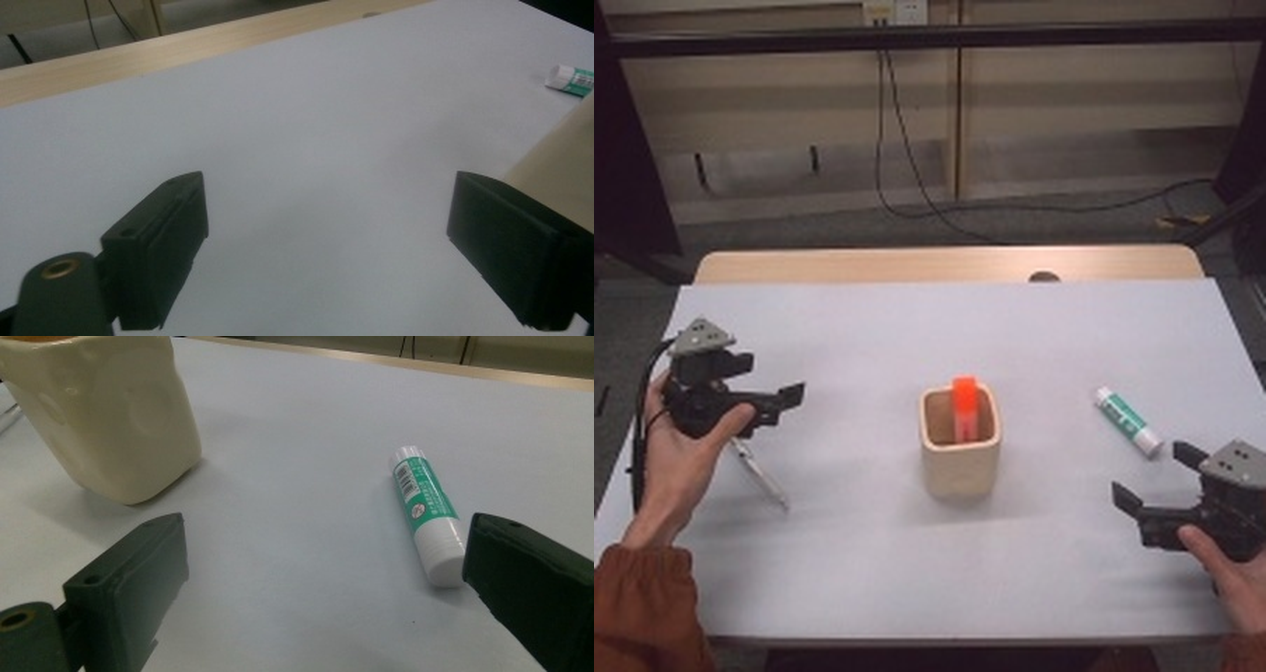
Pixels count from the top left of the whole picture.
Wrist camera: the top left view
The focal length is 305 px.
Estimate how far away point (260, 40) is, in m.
0.40
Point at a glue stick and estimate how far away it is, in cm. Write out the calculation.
Pixel: (571, 78)
Opposite edges: (567, 92), (573, 68)
Apparent size = sqrt((573 - 567)**2 + (92 - 68)**2) = 25 px
Actual size ~ 2.6 cm
Depth = focal length * actual size / apparent size = 305 * 2.6 / 25 = 31.7 cm
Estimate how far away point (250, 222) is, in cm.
20.8
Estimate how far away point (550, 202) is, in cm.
19.1
